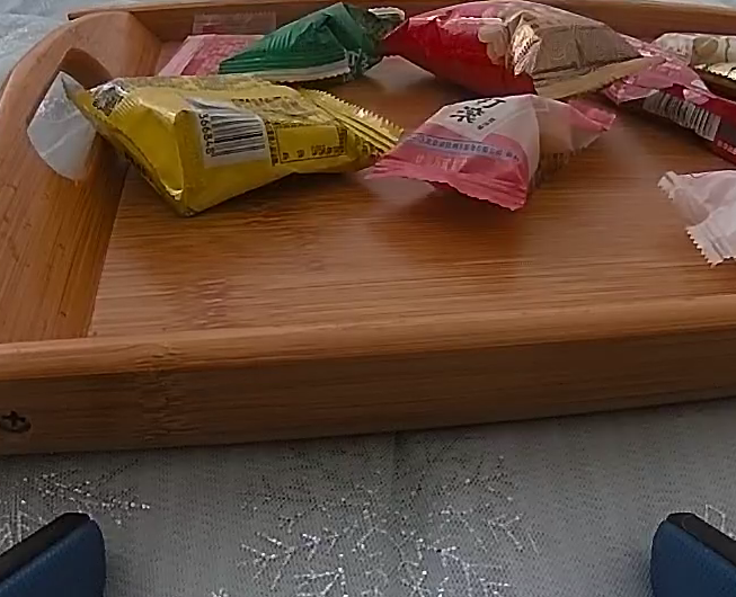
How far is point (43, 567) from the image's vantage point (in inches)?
4.45

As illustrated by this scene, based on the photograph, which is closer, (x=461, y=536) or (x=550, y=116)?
(x=461, y=536)

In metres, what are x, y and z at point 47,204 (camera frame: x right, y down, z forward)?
(-0.082, -0.024, 0.204)

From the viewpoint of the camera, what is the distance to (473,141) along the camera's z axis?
0.732 feet

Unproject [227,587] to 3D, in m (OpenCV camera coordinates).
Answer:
(-0.025, 0.050, 0.139)

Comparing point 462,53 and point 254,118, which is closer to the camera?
point 254,118

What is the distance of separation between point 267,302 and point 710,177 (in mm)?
129

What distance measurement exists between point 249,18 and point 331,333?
239mm

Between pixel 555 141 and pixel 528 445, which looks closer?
pixel 528 445

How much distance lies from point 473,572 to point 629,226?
0.412 feet

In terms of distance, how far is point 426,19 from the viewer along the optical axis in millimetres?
296

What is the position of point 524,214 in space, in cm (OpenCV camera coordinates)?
(4.4, -2.4, 23.3)

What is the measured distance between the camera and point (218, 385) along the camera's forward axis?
0.155m

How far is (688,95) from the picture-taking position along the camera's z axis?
27.5 centimetres

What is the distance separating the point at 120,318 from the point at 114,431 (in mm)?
41

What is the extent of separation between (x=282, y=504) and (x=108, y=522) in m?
0.033

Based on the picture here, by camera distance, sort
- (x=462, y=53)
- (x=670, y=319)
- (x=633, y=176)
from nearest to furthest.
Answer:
(x=670, y=319)
(x=633, y=176)
(x=462, y=53)

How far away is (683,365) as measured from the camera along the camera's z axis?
168mm

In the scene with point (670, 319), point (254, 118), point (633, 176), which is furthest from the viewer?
point (633, 176)

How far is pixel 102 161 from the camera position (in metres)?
0.239

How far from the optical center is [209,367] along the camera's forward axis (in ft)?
0.500

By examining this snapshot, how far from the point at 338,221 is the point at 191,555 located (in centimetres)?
10.9

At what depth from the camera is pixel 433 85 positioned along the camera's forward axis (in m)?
0.308
